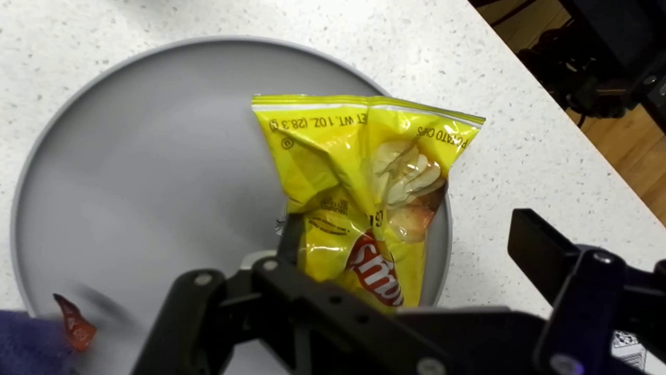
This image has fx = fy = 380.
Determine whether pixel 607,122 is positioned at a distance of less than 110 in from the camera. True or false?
true
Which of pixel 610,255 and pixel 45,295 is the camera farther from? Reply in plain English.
Farther: pixel 45,295
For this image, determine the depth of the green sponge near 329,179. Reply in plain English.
I'd need a view that shows the green sponge, and this one doesn't.
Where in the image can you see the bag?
364,171
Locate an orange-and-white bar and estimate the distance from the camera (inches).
I don't see any orange-and-white bar in this image.
